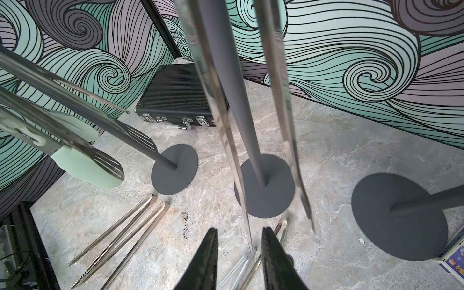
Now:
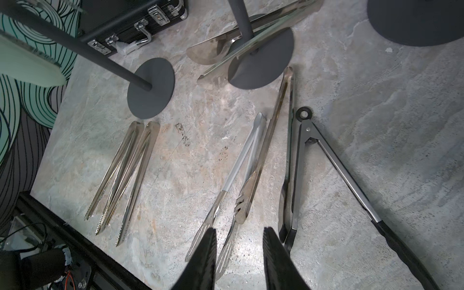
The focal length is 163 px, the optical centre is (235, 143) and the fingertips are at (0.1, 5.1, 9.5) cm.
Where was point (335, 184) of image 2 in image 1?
out of view
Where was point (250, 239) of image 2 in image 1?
out of view
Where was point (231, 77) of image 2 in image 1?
[239, 196]
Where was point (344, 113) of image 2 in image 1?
[318, 280]
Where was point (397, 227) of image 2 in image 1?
out of view
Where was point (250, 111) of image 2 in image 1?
[246, 234]
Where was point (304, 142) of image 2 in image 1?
out of view
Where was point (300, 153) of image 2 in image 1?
out of view
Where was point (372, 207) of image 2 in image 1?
out of view
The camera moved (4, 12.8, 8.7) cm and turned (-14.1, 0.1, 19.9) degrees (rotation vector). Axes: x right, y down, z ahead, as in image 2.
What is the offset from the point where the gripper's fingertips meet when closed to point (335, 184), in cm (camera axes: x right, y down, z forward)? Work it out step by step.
Match in image 1: out of view, so can't triangulate
Depth ≈ 22.8 cm
Right of the camera ≈ 13.9 cm
Down from the camera ≈ 5.3 cm
From the fingertips = (right, down, depth) - fingertips = (13.9, 5.3, 22.8) - (0.1, 5.1, 9.5) = (13.8, 0.2, 13.3) cm
Between the fingers? no
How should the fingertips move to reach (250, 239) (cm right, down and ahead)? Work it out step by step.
Match in image 1: out of view, so can't triangulate
Depth ≈ 25.2 cm
Right of the camera ≈ 2.2 cm
Down from the camera ≈ 13.8 cm
From the fingertips = (right, down, depth) - fingertips = (2.2, 13.8, 25.2) - (0.1, 5.1, 9.5) = (2.1, 8.7, 15.7) cm
Between the fingers? no
